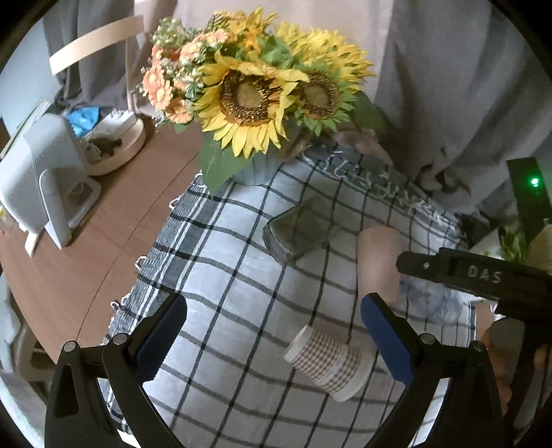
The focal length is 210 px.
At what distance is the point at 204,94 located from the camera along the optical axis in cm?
14.6

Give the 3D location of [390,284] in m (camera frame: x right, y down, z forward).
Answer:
(0.162, 0.069, 0.255)

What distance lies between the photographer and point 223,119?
173 mm

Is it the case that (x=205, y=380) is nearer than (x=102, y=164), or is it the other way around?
(x=205, y=380)

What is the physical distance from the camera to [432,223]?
0.405 meters

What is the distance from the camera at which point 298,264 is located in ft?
1.006

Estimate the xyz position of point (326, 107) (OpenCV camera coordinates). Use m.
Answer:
(0.048, -0.114, 0.161)

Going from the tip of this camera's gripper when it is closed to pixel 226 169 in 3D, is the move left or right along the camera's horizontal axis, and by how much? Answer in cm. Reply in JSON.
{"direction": "left", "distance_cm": 4.6}

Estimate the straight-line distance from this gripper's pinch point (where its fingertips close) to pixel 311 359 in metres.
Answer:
0.129

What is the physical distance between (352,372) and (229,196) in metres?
0.307

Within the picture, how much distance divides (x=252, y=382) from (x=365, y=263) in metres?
0.223

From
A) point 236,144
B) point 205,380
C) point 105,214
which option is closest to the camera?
point 236,144

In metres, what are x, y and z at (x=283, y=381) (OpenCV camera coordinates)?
(0.013, 0.189, 0.224)

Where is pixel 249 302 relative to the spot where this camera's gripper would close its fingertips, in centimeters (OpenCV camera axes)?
(-3.1, 5.5, 13.6)

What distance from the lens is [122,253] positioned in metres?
0.265

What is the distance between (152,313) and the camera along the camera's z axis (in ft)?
0.763

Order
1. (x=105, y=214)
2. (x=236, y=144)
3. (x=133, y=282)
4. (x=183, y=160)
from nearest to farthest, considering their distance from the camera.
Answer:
(x=236, y=144), (x=133, y=282), (x=105, y=214), (x=183, y=160)

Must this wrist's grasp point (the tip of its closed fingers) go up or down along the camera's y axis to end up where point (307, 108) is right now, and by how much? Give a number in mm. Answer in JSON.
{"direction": "up", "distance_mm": 144}

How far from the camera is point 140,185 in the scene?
1.070 feet

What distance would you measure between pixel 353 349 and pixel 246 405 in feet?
0.497

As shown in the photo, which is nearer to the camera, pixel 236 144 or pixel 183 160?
pixel 236 144

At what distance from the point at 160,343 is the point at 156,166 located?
374 mm

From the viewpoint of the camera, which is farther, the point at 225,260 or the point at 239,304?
the point at 225,260

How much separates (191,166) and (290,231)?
22.2 cm

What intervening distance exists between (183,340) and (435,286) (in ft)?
1.250

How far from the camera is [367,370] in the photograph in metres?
0.185

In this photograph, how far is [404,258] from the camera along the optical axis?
0.149 meters
